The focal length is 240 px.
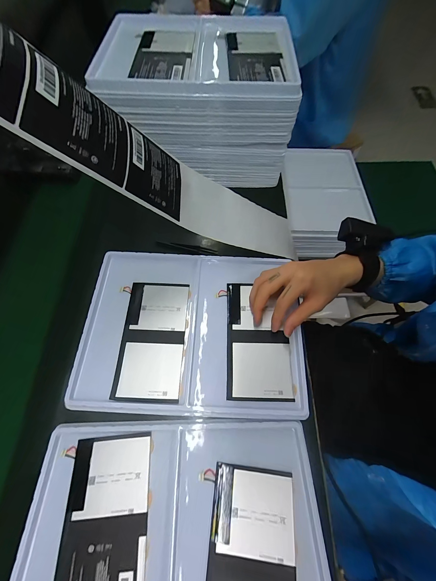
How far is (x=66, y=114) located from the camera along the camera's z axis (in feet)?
0.607

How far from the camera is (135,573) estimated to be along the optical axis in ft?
0.824

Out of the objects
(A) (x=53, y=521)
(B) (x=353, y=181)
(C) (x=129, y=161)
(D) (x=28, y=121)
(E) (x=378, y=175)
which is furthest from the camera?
(E) (x=378, y=175)

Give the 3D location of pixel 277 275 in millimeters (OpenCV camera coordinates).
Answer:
(83, -22, 339)

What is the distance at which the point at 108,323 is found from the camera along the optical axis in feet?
1.208

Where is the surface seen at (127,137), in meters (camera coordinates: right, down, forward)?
(-0.088, -0.148, 0.236)

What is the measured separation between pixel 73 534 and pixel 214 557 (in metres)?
0.154

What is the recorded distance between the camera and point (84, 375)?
332 millimetres

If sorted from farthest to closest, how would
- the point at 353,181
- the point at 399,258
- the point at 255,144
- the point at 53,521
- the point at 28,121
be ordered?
the point at 353,181, the point at 255,144, the point at 399,258, the point at 53,521, the point at 28,121

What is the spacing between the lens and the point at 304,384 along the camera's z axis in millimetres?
337

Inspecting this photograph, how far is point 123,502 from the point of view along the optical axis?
0.915 ft

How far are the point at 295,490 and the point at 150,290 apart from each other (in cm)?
32.5

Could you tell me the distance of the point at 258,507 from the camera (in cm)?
27.9

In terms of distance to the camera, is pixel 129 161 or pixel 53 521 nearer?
pixel 129 161

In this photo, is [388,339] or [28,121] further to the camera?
[388,339]

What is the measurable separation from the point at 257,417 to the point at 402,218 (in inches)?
42.76

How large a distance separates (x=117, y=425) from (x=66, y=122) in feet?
1.090

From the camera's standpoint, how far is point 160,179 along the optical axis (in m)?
0.272

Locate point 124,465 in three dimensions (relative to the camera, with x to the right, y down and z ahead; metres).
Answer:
(-0.114, 0.214, 0.297)

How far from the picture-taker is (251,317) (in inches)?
14.81

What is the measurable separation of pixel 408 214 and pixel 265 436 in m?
1.113

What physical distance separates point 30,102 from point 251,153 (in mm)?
358

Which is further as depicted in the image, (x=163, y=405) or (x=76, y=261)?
(x=76, y=261)
